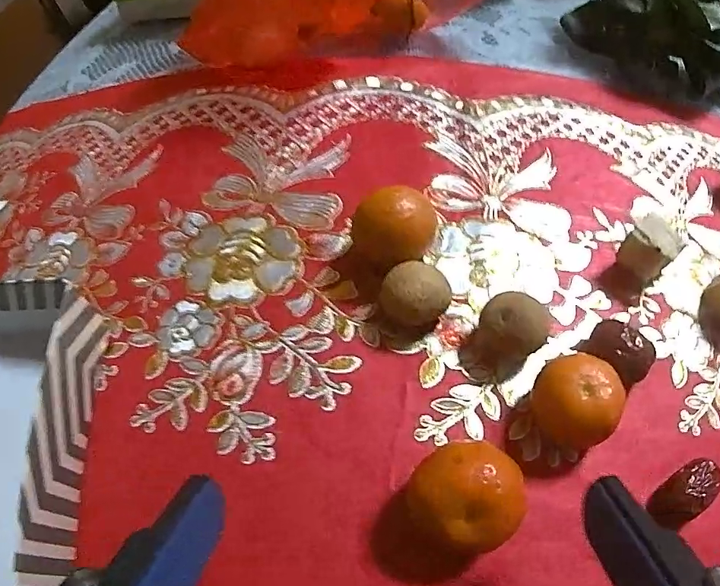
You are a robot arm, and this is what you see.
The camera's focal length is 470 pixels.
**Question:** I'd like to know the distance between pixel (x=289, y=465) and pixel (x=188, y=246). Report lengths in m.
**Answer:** Roughly 0.109 metres

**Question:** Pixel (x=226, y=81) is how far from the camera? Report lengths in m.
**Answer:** Roughly 0.272 metres

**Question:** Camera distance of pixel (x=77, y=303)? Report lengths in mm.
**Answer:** Roughly 150 millimetres

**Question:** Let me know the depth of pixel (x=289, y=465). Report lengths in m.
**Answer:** Roughly 0.148 metres

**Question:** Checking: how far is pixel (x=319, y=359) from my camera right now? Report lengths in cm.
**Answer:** Roughly 16.8 centimetres

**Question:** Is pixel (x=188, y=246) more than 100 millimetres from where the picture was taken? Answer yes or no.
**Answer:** Yes

